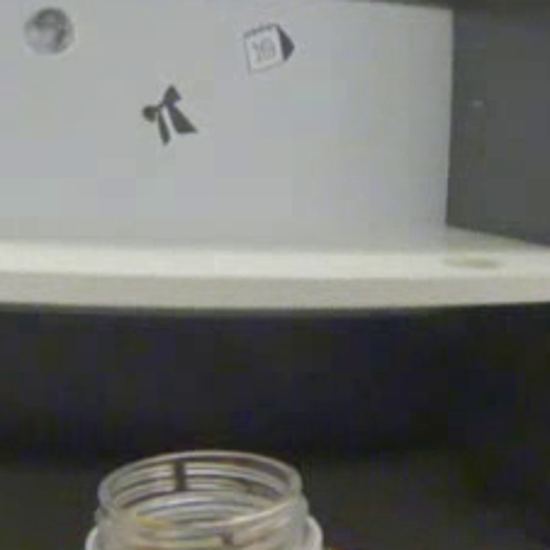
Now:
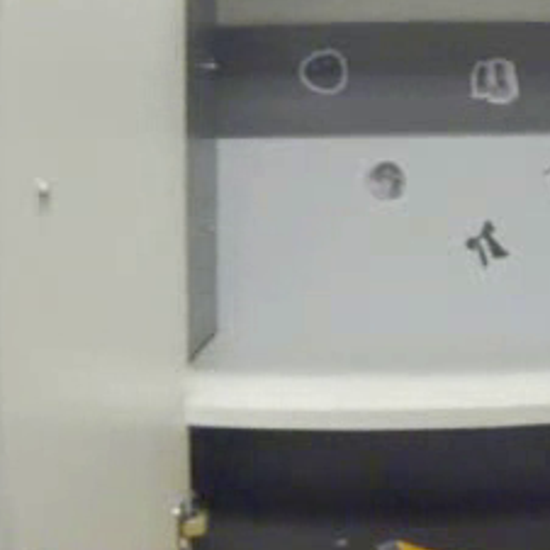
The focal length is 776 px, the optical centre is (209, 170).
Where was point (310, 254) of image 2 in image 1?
out of view
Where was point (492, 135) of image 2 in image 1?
out of view
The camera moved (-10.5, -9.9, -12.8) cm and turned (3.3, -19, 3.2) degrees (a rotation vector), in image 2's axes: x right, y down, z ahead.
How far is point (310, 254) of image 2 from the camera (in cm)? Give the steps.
Match in image 1: out of view, so can't triangulate
Depth by eye ≈ 77.5 cm
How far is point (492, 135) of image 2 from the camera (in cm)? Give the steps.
Match in image 1: out of view, so can't triangulate
Depth by eye ≈ 74.6 cm
